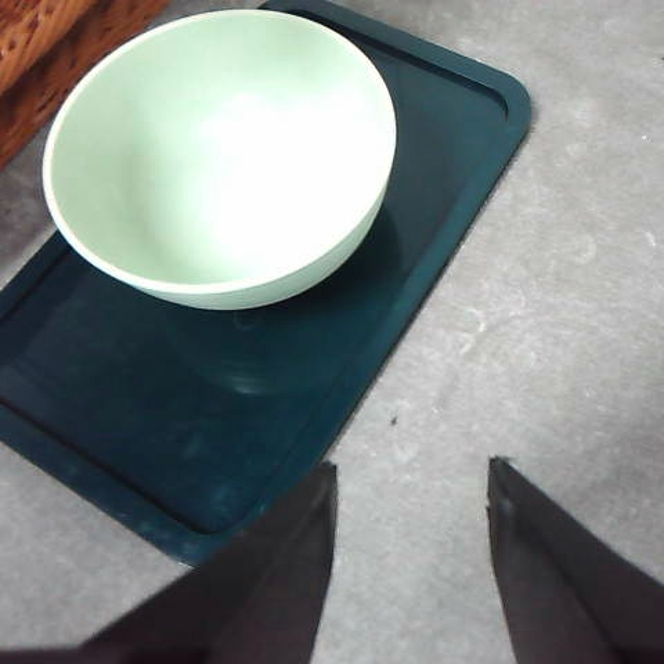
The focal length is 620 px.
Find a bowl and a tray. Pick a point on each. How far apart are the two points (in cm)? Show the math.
Bowl: at (219, 159), depth ≈ 29.7 cm
Tray: at (179, 415), depth ≈ 25.9 cm
Offset across the image ≈ 11.6 cm
Depth offset = 29.7 − 25.9 = 3.8 cm
Straight-line distance = √(offset across the image² + depth offset²) = √(11.6² + 3.8²) = 12.2 cm
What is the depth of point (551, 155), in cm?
30.8
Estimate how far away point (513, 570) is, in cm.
10.1
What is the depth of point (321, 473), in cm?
11.8
